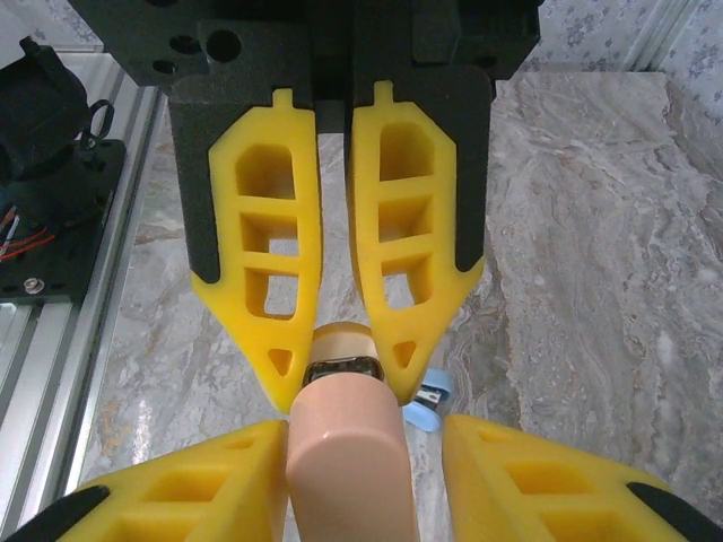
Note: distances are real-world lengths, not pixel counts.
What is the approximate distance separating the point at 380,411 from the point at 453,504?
26mm

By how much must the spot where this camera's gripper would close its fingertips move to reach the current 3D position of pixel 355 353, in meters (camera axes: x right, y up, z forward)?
(-0.003, 0.017, 0.004)

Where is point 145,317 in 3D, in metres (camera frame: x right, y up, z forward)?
(-0.174, -0.037, 0.351)

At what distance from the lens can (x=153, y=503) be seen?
61mm

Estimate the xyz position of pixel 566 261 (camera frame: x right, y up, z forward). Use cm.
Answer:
(19.4, 1.0, 41.9)

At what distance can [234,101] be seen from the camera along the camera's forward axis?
8.0 centimetres

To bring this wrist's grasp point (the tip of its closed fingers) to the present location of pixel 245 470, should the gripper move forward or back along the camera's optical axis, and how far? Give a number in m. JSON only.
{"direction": "back", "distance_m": 0.024}

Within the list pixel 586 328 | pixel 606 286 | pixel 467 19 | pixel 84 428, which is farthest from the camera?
pixel 606 286

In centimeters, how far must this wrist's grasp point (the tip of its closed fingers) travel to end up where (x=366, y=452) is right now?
1.6

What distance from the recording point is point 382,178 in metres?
0.10

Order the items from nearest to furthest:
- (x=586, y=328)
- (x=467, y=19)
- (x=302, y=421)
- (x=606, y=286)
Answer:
(x=302, y=421), (x=467, y=19), (x=586, y=328), (x=606, y=286)

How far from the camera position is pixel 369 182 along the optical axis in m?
0.09

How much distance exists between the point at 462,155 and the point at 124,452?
0.31 m

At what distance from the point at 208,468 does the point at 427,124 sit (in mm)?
71

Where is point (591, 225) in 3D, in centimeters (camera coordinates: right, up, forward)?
(23.4, 4.8, 45.1)

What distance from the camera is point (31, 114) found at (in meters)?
0.30

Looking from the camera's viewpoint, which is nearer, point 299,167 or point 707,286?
point 299,167

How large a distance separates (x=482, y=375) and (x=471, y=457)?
28.5 centimetres

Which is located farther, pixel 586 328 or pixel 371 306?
pixel 586 328

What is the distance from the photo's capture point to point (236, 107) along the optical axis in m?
0.08

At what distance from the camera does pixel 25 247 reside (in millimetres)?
368

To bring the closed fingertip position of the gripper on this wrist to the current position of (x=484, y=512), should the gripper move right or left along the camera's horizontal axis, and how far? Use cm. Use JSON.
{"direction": "right", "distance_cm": 1.7}

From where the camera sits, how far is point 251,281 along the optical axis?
0.303ft

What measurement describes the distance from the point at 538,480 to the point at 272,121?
3.08 inches

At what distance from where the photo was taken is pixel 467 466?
0.07 m

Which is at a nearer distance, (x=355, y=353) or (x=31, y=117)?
(x=355, y=353)
